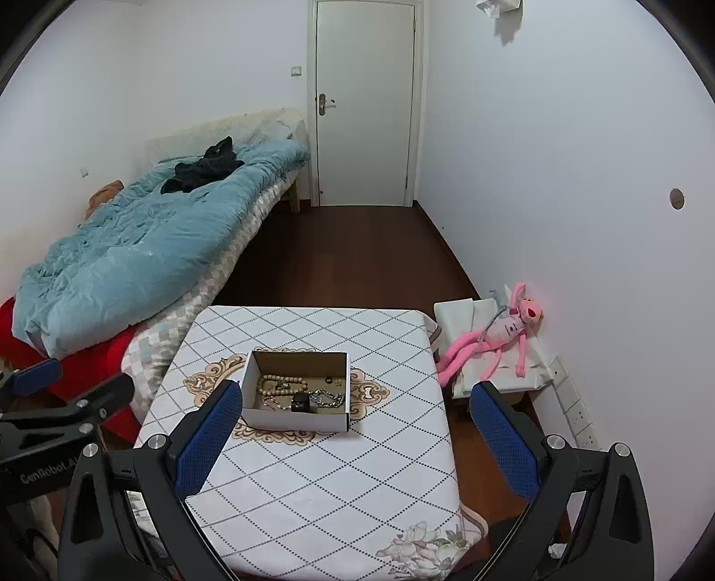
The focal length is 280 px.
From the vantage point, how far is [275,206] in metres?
2.383

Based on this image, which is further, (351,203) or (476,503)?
(351,203)

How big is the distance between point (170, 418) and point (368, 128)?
7.555ft

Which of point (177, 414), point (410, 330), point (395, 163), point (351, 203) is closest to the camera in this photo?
point (177, 414)

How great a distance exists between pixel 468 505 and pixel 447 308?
722 mm

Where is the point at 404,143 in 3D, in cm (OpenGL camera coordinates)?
(41.3, 135.9, -202.3)

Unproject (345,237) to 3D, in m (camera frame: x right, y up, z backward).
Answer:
(-0.071, 0.466, -1.910)

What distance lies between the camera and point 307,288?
145.4 cm

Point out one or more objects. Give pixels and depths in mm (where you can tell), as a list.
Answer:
- door (364, 103): 1789 mm
- beaded bracelet (282, 385)
- pink plush toy (505, 335): 838 mm
- silver chain (331, 399)

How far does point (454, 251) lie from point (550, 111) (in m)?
1.083

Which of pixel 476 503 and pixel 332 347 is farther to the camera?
pixel 476 503

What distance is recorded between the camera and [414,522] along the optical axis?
0.981 ft

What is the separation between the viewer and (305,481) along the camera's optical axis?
13.86 inches

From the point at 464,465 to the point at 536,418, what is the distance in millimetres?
312

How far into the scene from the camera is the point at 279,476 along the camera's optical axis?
13.99 inches

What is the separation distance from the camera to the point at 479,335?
0.891m

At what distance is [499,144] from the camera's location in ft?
3.010

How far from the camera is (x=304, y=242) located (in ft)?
6.095
